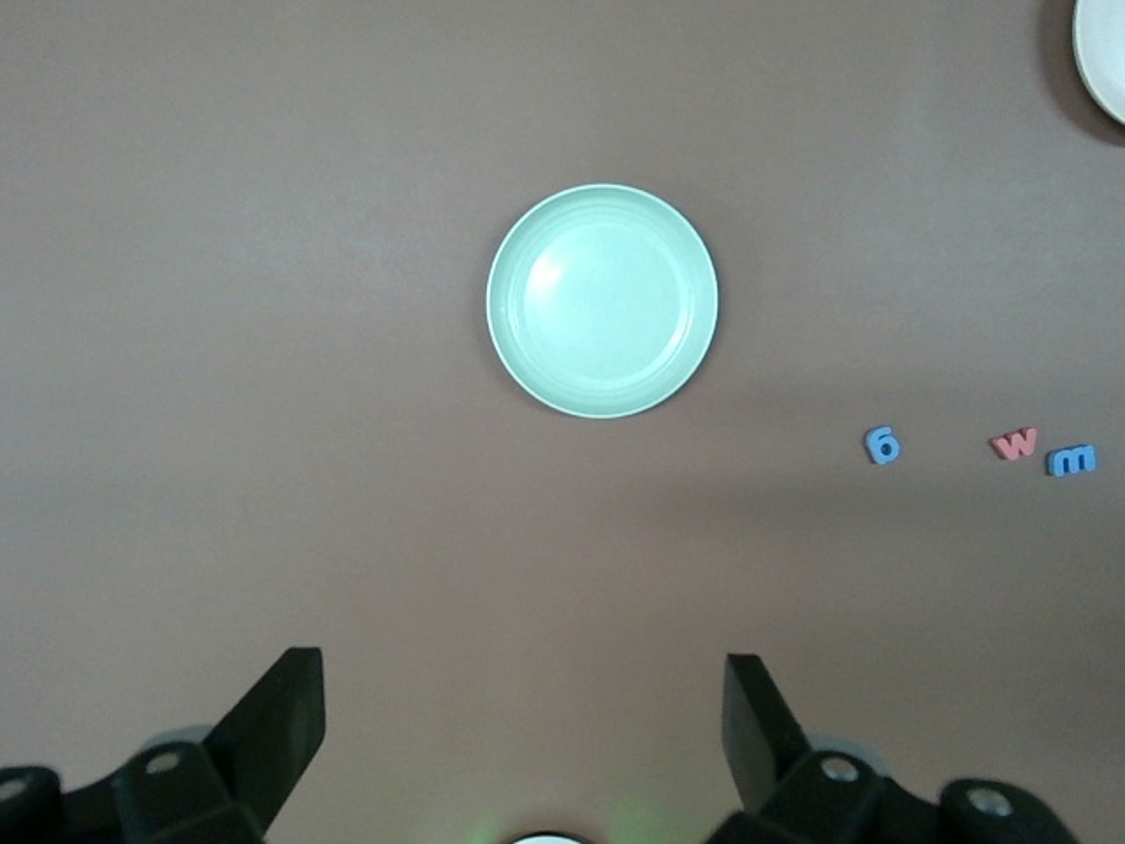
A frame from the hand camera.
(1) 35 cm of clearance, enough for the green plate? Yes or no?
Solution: yes
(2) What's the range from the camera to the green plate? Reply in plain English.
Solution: Looking through the camera, the green plate is about 60.8 cm away.
